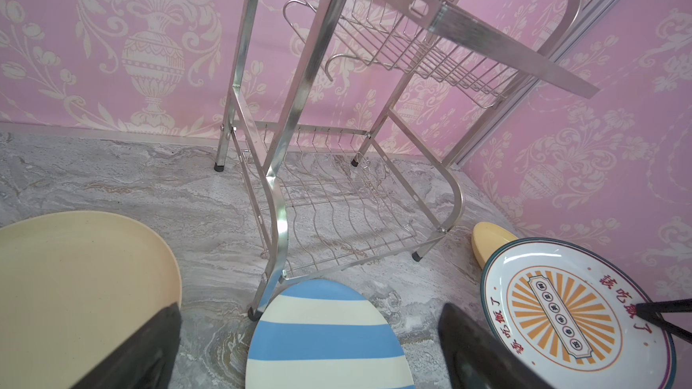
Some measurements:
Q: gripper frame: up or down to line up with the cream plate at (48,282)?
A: down
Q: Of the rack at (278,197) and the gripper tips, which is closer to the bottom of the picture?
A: the gripper tips
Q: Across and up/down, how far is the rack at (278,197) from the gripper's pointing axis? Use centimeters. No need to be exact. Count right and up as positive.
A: -3, -5
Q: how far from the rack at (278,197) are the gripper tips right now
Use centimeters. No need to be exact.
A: 16
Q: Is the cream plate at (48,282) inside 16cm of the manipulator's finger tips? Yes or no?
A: no
